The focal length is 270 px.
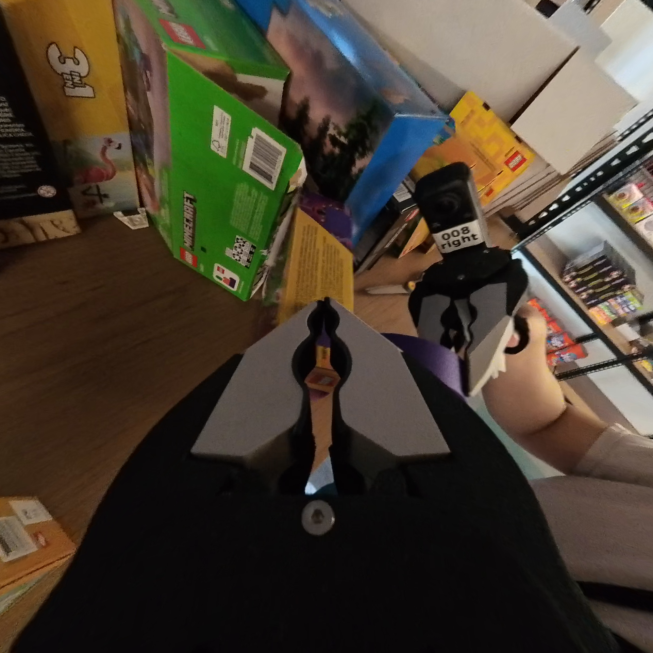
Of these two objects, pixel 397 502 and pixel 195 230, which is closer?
pixel 397 502

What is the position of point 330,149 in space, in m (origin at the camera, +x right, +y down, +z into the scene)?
(0.003, -0.140, 0.217)

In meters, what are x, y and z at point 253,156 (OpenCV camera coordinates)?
(-0.049, -0.114, 0.184)

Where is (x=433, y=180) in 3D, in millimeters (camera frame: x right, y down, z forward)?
(88, -120, 225)

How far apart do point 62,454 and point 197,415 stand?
0.21 meters

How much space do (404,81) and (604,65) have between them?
10.000 ft

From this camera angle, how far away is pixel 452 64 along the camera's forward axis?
15.60 inches

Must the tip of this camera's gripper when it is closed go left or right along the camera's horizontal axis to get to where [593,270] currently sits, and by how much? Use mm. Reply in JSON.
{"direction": "right", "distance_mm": 2058}

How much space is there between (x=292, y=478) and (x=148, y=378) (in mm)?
157

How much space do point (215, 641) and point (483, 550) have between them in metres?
0.04

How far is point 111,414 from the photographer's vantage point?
219 mm

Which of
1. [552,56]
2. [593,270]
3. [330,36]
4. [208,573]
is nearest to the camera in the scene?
[208,573]

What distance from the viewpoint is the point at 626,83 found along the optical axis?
6.289ft

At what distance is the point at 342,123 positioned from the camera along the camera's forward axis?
20.1 centimetres

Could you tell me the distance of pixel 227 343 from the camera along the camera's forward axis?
0.29 m

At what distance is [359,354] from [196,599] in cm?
6.9

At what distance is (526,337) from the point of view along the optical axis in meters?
0.21

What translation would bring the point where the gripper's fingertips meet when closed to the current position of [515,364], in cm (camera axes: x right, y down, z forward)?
(23.9, 6.3, 19.3)

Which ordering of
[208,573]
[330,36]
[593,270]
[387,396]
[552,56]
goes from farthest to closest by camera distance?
1. [593,270]
2. [552,56]
3. [330,36]
4. [387,396]
5. [208,573]

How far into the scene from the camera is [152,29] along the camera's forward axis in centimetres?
15.6

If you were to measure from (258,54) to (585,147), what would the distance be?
1.355 ft

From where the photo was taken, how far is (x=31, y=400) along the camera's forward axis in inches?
7.97

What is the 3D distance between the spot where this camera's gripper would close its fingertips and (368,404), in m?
0.09

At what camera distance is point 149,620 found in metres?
0.04

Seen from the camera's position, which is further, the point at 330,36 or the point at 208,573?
the point at 330,36

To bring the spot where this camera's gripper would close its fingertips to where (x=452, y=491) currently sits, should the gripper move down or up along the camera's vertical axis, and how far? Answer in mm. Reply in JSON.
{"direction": "down", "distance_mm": 49}

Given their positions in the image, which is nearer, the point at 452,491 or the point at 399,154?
the point at 452,491
